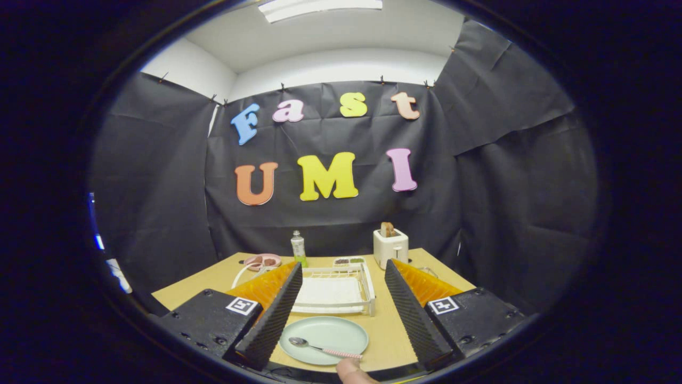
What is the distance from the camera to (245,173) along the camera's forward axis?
1.003 m

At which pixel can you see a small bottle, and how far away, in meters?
(298, 248), 0.740 meters

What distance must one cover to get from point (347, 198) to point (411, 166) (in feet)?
1.541

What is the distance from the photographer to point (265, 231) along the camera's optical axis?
0.975m

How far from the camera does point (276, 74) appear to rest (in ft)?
3.635

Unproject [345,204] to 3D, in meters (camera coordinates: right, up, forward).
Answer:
(-0.003, -0.054, 1.019)

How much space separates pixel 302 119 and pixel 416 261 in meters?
1.193

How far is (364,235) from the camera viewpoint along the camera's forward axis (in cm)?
100.0

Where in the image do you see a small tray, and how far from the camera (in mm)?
(349,261), 772 mm

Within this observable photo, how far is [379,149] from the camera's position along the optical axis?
104.8 cm

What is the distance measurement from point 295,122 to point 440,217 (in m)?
1.209

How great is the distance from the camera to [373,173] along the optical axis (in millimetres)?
1035

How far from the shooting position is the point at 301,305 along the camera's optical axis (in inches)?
13.92

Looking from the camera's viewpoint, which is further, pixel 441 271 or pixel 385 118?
pixel 385 118

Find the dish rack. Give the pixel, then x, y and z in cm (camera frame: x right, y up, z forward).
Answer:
(334, 292), at (-3.7, -36.8, 48.5)

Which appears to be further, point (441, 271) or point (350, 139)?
point (350, 139)

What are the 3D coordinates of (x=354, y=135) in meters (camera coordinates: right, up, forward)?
(0.052, 0.448, 1.053)

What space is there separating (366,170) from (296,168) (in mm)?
432

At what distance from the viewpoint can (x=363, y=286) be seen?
508 mm

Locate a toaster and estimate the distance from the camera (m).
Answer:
[390,247], 0.649 m

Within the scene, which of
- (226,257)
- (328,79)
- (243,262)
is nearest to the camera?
(243,262)

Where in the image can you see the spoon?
(322, 349)

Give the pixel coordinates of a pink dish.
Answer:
(262,261)
